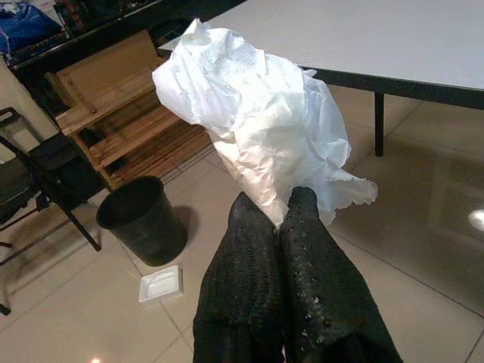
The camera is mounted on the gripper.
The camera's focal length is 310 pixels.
The small white square dish, length end to end? Answer in a sentence.

The estimate for the length of the small white square dish is 15.0 cm.

Estimate how far from the lens the dark chair is. Answer in a sentence.

In this image, the depth of the dark chair is roughly 114.6 cm.

Need depth of the small white square dish from the camera. Answer in a sentence.

The distance from the camera to the small white square dish is 101.7 cm.

